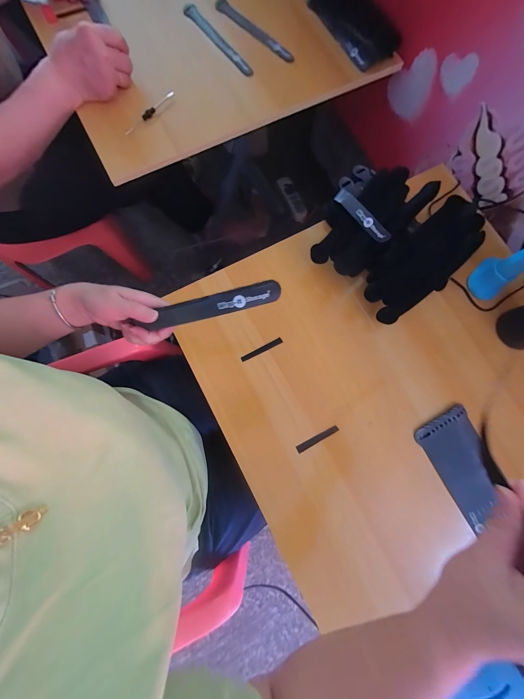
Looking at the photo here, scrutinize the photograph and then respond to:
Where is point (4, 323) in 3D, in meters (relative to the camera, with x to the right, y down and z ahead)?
(-0.327, -0.033, 0.318)

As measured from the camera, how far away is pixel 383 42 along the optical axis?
0.597m

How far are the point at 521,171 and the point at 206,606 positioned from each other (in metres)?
0.870

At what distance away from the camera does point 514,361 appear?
522mm

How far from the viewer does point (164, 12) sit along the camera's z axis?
0.575 metres

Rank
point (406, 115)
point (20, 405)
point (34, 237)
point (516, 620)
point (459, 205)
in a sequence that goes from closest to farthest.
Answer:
point (516, 620), point (20, 405), point (459, 205), point (406, 115), point (34, 237)

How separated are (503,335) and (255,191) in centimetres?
92.0

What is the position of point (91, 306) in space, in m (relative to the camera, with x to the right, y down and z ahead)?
(-0.202, -0.050, 0.295)

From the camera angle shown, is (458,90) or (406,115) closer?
(458,90)

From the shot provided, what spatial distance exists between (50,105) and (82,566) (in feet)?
2.197

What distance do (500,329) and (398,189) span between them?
0.297m

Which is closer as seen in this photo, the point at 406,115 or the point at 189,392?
the point at 189,392

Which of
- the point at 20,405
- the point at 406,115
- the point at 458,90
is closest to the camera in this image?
the point at 20,405

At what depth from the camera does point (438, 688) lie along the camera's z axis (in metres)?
0.183

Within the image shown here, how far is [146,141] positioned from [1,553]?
1.832 feet

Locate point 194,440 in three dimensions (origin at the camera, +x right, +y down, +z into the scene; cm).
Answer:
(-11.3, 15.2, 41.8)

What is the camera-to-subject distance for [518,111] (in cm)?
41.8

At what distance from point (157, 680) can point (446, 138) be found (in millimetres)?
855

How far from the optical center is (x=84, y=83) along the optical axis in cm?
42.7

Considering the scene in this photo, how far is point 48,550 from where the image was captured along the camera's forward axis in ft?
0.569

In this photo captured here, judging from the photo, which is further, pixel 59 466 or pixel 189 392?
pixel 189 392

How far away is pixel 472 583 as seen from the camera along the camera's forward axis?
17.5 cm

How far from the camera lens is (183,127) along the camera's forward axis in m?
0.440
